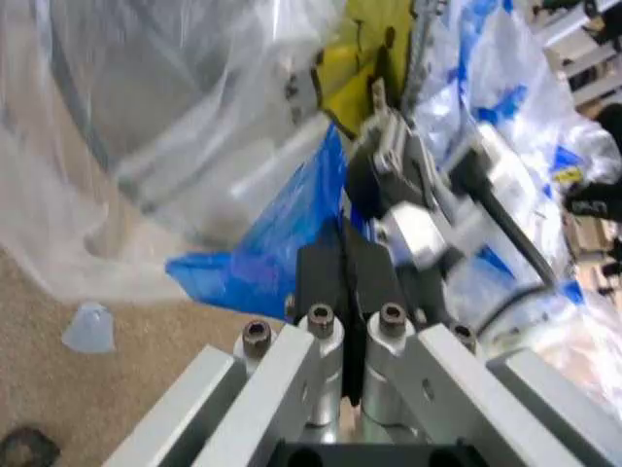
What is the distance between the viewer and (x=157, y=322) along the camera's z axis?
482 millimetres

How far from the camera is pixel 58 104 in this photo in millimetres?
443

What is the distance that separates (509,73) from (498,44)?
0.05 meters

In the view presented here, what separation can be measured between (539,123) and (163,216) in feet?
2.58

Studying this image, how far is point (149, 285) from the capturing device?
0.48m

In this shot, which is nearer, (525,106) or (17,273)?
(17,273)

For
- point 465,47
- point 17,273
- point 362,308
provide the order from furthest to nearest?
point 465,47 → point 17,273 → point 362,308

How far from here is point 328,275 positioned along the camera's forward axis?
11.0cm

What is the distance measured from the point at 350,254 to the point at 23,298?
0.47m

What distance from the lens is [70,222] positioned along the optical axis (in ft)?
1.42

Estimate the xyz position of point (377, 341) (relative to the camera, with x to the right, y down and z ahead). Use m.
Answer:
(0.019, 0.022, 0.086)

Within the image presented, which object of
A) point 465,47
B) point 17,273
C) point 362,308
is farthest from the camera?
point 465,47

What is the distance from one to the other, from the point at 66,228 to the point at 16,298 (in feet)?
0.27

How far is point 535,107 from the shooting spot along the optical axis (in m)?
0.68

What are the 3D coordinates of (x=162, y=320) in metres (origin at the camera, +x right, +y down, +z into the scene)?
(-0.225, 0.098, 0.487)

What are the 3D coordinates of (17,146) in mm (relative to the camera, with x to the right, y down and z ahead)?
(-381, -88, 410)

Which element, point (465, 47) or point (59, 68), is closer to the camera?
point (59, 68)

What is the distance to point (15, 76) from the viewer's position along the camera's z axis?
1.374 feet

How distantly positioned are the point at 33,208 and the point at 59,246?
0.05 metres

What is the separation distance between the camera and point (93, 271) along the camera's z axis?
1.448ft

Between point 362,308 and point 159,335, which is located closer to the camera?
point 362,308

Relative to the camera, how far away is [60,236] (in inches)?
16.74

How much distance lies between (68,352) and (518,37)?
92.5 centimetres
